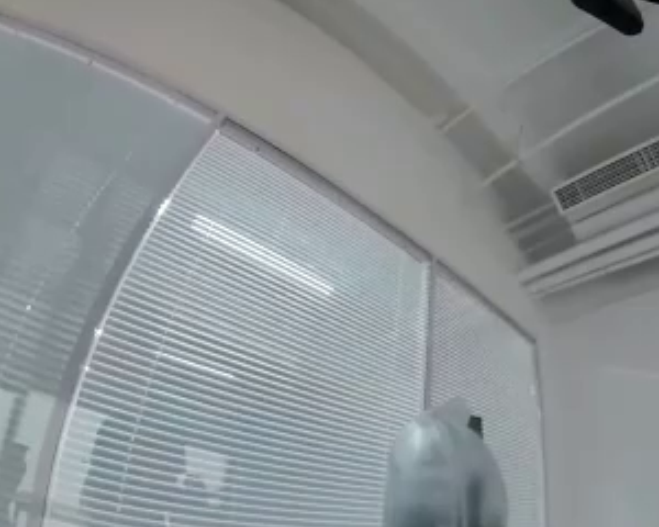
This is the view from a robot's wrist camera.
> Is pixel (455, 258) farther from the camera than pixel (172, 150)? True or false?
True.
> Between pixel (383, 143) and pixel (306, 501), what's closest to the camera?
pixel (306, 501)
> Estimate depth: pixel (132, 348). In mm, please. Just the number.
744
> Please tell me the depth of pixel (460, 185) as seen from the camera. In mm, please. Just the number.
2056
